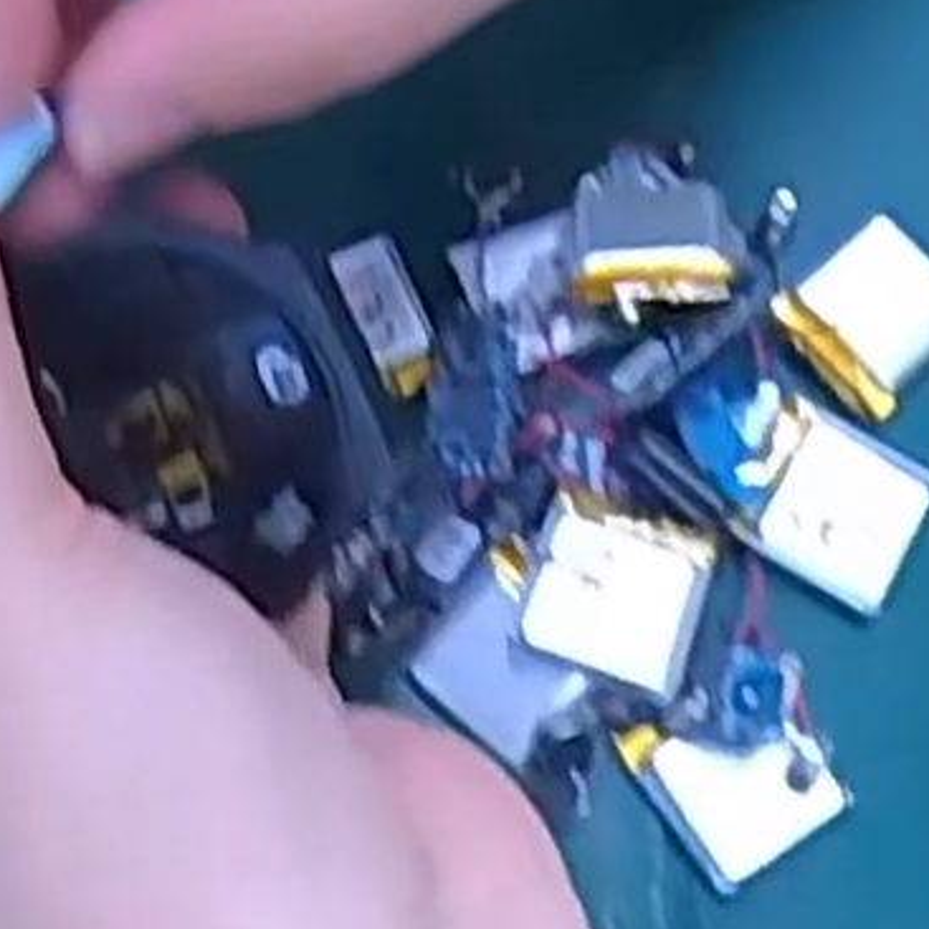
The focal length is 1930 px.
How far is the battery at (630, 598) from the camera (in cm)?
25.0
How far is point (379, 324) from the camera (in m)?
0.268
